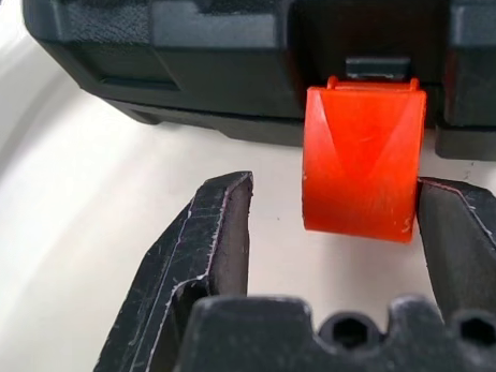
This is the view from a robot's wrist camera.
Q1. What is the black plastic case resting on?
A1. a white surface

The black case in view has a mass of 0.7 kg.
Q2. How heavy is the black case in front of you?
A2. 0.7 kg

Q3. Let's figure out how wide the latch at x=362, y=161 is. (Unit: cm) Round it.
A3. 3 cm.

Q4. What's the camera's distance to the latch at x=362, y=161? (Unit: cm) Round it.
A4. 10 cm.

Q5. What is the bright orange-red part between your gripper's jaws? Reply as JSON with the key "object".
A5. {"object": "latch"}

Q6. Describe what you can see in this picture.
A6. Dark, scuffed gripper jaws are open around the orange-red latch of a black plastic case on a white surface.

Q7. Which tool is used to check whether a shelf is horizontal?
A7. a spirit level

